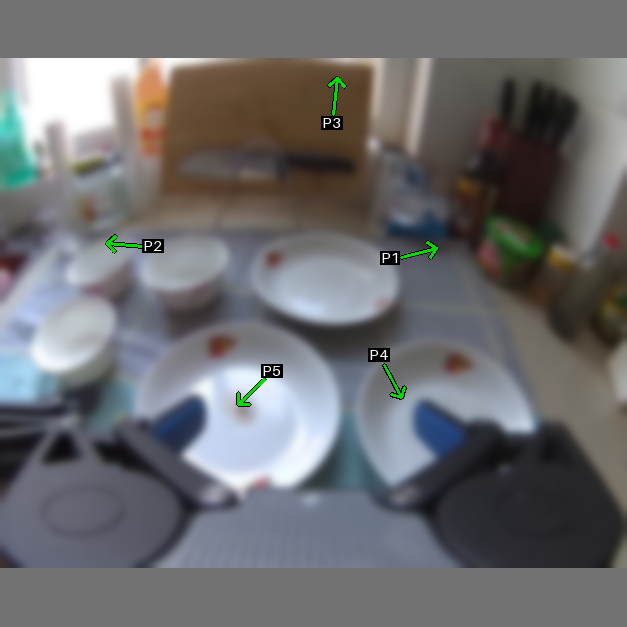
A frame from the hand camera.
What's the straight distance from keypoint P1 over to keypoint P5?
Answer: 405 millimeters
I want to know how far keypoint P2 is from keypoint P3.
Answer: 450 millimeters
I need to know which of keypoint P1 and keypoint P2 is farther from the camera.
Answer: Keypoint P1
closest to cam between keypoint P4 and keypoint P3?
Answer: Keypoint P4
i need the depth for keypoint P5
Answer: 291 millimeters
